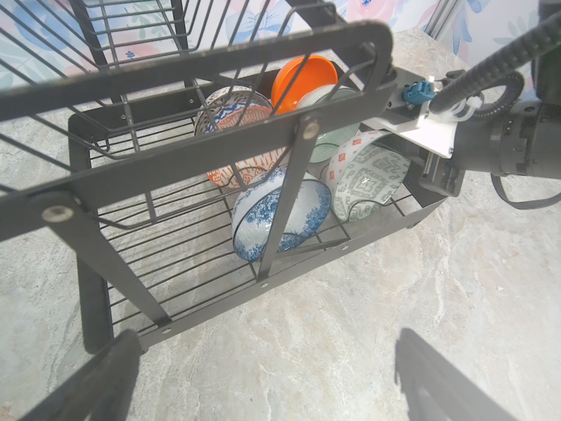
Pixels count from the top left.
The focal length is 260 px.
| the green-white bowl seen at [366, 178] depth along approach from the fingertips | 26.4 cm. |
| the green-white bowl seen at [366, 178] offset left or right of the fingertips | Right 13.8 cm. |
